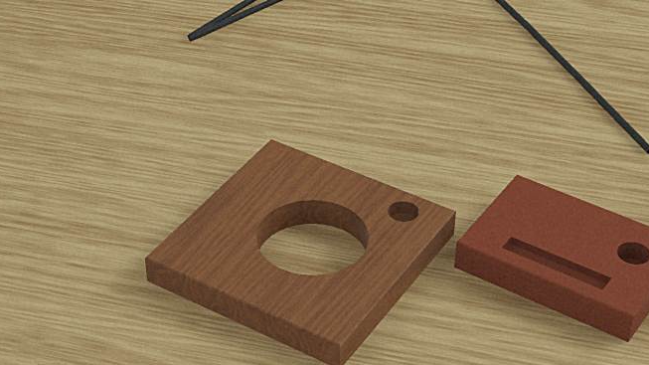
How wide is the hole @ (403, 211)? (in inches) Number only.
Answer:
0.5
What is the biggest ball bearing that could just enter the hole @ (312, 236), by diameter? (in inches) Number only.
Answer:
1.7
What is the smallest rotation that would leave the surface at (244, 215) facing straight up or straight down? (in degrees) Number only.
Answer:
0
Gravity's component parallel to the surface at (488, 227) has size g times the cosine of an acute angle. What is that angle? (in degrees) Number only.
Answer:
90
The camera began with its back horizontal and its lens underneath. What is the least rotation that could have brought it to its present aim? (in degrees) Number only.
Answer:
51
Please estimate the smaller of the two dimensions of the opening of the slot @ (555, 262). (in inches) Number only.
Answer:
0.3
